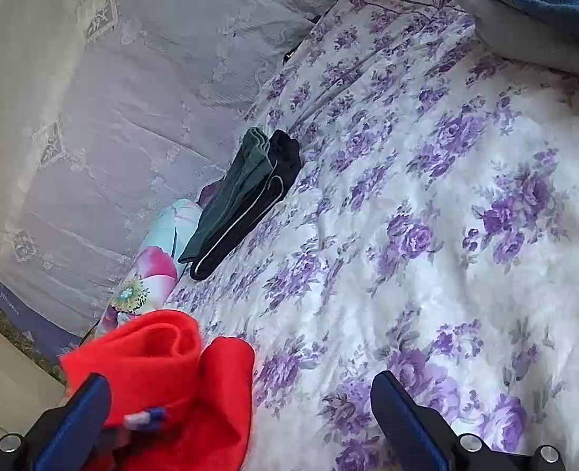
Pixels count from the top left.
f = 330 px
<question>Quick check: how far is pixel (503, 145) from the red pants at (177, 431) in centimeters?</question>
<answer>approximately 24.9 centimeters</answer>
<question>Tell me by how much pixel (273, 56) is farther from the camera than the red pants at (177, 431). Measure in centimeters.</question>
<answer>approximately 49.7 centimeters</answer>
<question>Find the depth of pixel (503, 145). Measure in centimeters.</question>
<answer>approximately 14.4 centimeters</answer>
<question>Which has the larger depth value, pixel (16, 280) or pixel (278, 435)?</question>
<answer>pixel (16, 280)</answer>
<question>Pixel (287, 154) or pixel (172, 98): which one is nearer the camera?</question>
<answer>pixel (287, 154)</answer>
